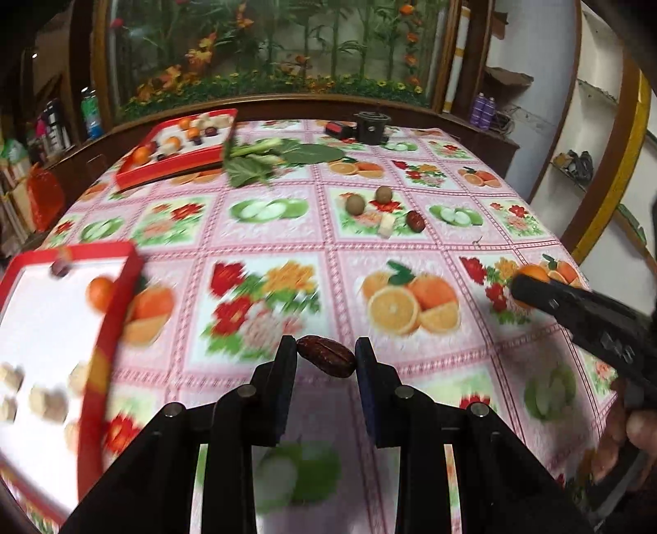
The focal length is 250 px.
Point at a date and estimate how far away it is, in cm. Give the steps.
Pixel: (327, 355)
Endpoints: (317, 368), (335, 341)
Size in the image = √((335 − 317)² + (368 − 341)²) = 32 px
Real size ≈ 1.5 cm
Depth = focal length × real size ÷ size in the image = 250 × 1.5 ÷ 32 = 11.7 cm
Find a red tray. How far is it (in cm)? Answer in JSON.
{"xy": [192, 158], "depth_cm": 30.7}
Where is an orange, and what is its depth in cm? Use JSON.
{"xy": [432, 291], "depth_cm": 20.9}
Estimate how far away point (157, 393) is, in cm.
13.0
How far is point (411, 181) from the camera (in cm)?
35.0
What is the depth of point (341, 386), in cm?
15.0
